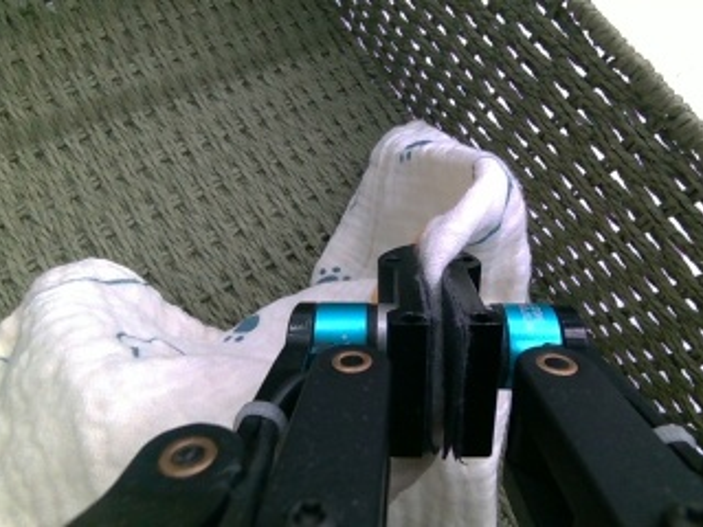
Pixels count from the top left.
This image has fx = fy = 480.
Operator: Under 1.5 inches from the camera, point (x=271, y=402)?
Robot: no
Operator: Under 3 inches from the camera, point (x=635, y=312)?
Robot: no
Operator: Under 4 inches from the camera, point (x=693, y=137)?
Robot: no
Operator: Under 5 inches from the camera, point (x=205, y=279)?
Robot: no
